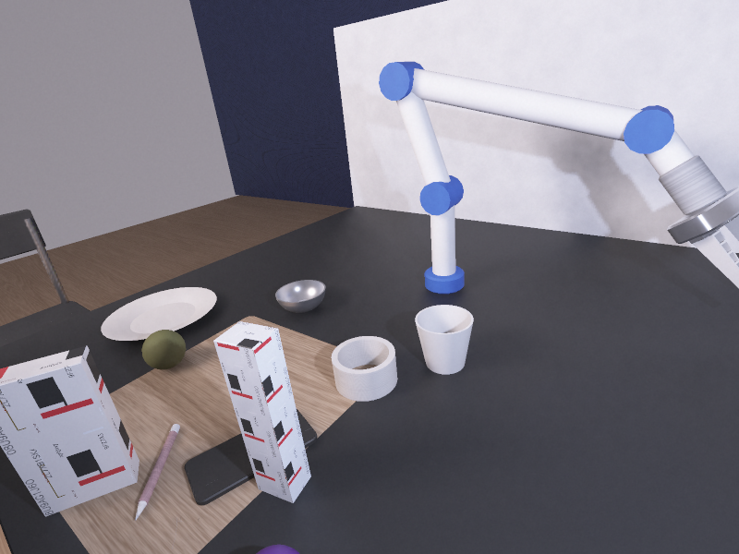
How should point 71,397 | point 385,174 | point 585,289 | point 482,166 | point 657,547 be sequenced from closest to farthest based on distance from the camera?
point 657,547, point 71,397, point 585,289, point 482,166, point 385,174

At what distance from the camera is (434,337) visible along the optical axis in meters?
0.59

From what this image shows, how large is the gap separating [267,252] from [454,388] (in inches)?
30.10

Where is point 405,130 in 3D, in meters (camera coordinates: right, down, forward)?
(0.112, -0.460, 1.308)

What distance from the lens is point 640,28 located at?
85.4cm

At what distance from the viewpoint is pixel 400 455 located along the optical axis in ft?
1.62

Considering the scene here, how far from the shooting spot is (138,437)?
1.858 ft

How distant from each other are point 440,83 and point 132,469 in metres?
0.72

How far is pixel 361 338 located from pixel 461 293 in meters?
0.29

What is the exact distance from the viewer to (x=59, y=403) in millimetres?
430

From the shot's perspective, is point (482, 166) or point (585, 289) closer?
point (585, 289)

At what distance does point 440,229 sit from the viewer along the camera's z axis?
81.2 cm

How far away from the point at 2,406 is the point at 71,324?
1.856 ft

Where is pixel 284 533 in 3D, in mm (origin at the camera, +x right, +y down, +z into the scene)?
(-87, 260, 421)

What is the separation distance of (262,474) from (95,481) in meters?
0.20

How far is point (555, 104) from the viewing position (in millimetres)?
654

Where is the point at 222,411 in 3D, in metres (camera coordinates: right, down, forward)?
(-0.212, 0.193, 0.597)

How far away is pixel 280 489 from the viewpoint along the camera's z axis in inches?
17.71

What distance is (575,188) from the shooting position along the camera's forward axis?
1050mm

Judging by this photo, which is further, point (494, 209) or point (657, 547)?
point (494, 209)

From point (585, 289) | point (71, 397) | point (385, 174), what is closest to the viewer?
point (71, 397)

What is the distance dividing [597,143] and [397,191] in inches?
24.44
